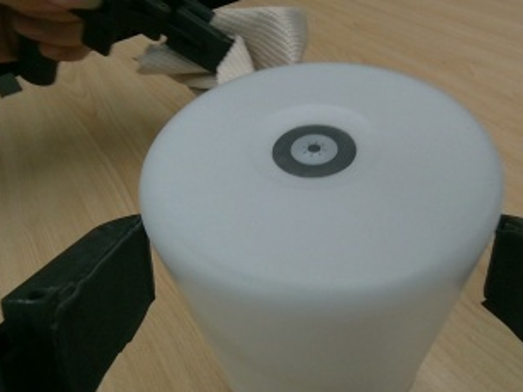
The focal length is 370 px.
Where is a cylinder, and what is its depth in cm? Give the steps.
Position in the image: (317, 212)
Opposite edges: (150, 236), (491, 236)
Span in pixels = 491 - 150 = 341 px
True span ≈ 6.1 cm
Depth = focal length · true span / span in pixels = 370 · 6.1 / 341 = 6.6 cm
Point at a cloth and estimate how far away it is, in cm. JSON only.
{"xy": [266, 34], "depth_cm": 22.1}
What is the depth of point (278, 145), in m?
0.076
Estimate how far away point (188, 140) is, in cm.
7.8
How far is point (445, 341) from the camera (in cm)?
17.1
